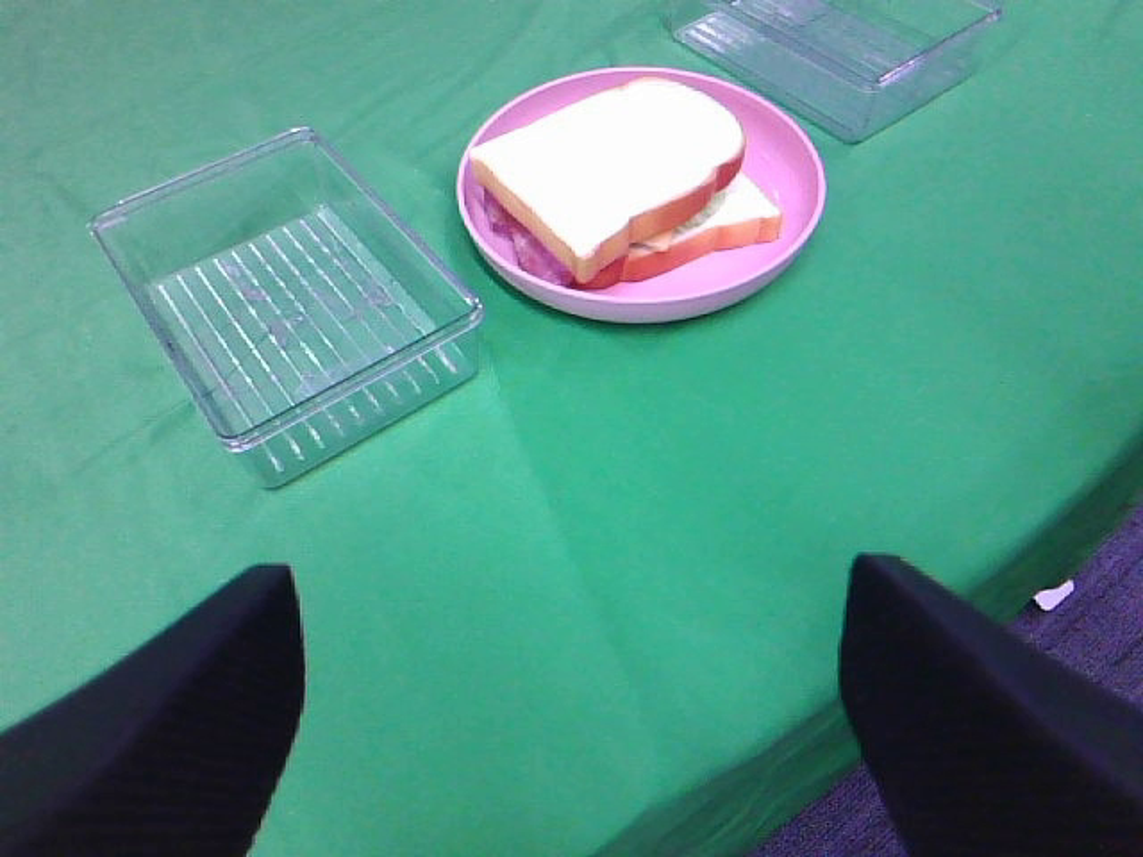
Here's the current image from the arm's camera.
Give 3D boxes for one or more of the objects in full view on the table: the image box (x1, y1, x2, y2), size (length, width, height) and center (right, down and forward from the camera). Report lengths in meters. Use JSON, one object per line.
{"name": "clear plastic container", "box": [91, 129, 482, 487], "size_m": [0.189, 0.134, 0.049], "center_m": [-0.148, -0.071, 0.465]}

